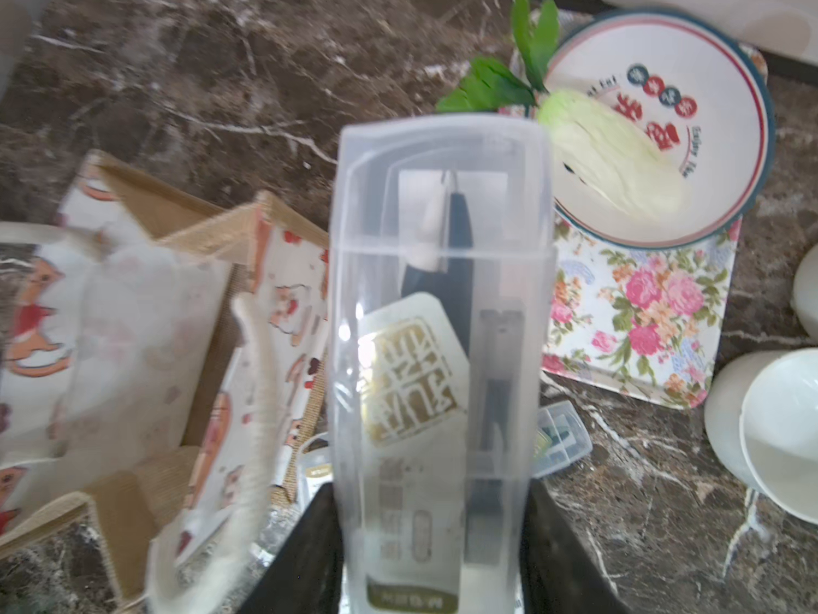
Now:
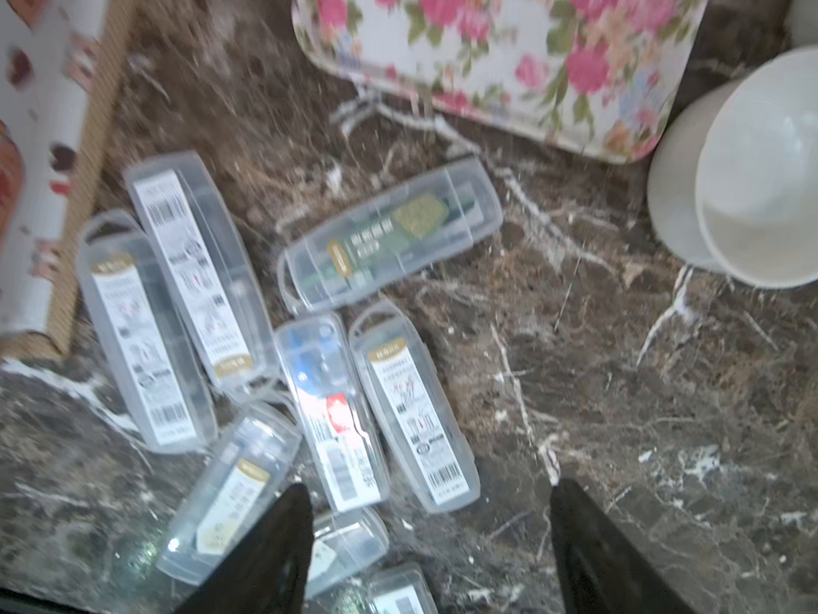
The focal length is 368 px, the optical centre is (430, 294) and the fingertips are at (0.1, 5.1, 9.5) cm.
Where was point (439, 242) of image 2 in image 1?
[544, 463]
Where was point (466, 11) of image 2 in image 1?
[556, 306]
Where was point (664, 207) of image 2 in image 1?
[721, 444]
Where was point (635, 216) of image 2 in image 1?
[698, 443]
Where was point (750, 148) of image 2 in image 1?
[786, 397]
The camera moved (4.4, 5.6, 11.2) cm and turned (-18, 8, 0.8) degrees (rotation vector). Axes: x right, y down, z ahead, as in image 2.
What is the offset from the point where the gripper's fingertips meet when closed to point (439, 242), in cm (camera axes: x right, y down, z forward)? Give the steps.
Same point in image 1: (544, 463)
Lens distortion: small, but non-square pixels can throw off triangulation
Estimated depth ≈ 21.8 cm
Right of the camera ≈ 0.5 cm
Down from the camera ≈ -2.8 cm
From the fingertips = (right, down, depth) − fingertips = (0.5, -2.8, 21.8) − (0.1, 5.1, 9.5) = (0.4, -7.9, 12.3) cm
If I closed now, would that point be between the fingertips? no
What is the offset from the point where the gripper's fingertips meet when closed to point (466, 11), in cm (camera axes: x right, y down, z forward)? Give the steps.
Same point in image 1: (556, 306)
Lens distortion: small, but non-square pixels can throw off triangulation
Estimated depth ≈ 20.7 cm
Right of the camera ≈ 2.0 cm
Down from the camera ≈ -14.9 cm
From the fingertips = (right, down, depth) − fingertips = (2.0, -14.9, 20.7) − (0.1, 5.1, 9.5) = (1.9, -20.0, 11.2) cm
If I closed now, would that point be between the fingertips? no
